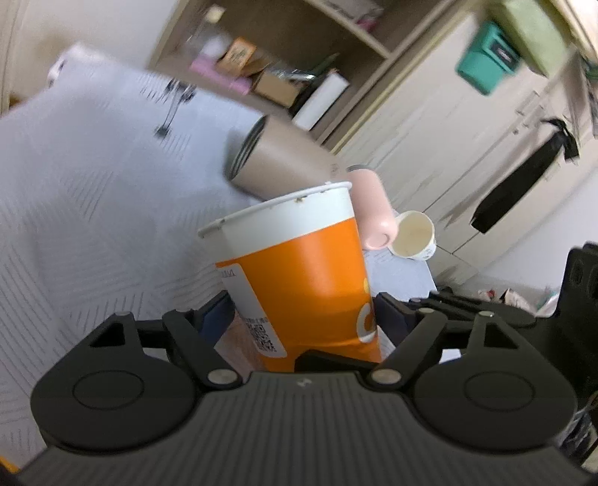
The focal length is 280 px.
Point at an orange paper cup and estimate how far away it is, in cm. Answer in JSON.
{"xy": [289, 257], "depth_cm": 11.8}
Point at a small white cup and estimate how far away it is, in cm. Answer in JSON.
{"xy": [416, 240], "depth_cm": 38.0}
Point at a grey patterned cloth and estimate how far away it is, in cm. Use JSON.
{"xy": [104, 205], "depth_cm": 16.4}
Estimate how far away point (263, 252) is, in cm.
11.8
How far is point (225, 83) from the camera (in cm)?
63.5
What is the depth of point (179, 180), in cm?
22.7
